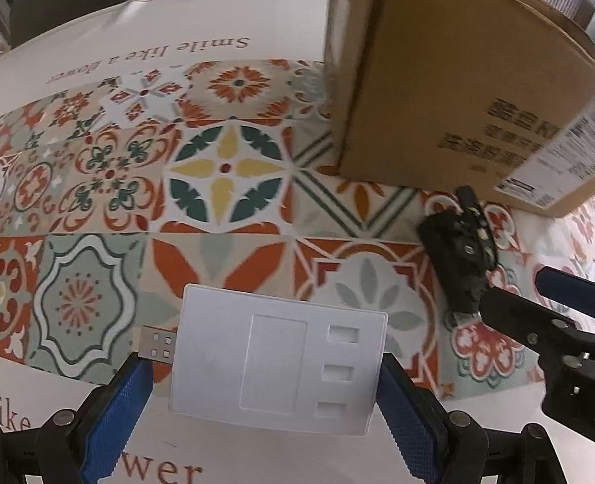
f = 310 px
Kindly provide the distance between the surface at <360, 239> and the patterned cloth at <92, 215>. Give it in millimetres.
184 millimeters.
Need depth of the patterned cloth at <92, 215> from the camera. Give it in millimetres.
180 millimeters.
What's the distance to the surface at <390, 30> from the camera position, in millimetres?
96 millimeters.
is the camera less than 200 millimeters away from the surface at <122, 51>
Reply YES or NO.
NO.
